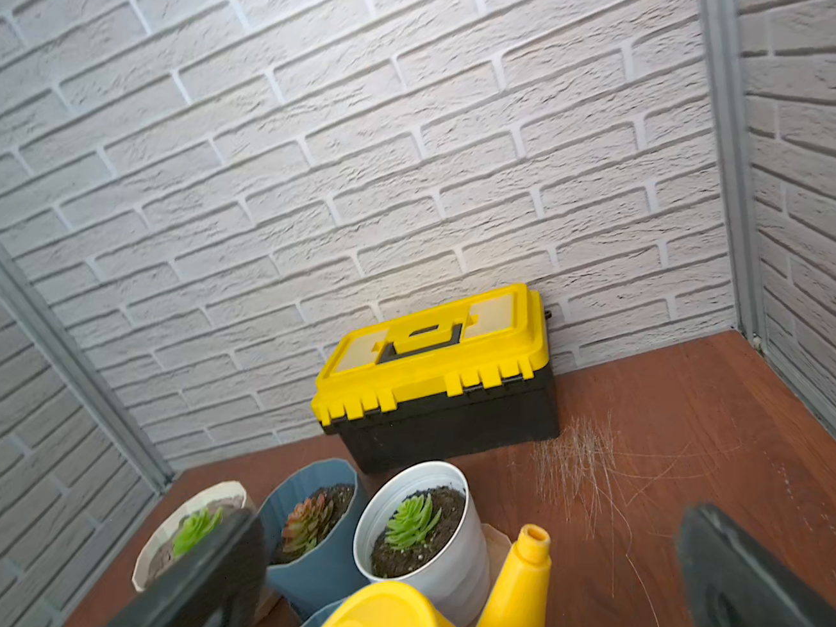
| the dark soil @ 395,563 relative to gripper | 8 cm to the left, 35 cm down, 21 cm forward |
| the white pot @ 451,579 relative to gripper | 2 cm to the left, 32 cm down, 18 cm forward |
